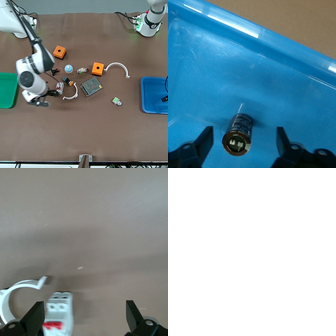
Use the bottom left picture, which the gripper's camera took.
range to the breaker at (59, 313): 245 millimeters
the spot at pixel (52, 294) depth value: 293 millimeters
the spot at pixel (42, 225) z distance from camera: 263 millimeters
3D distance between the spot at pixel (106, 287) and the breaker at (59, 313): 100 millimeters
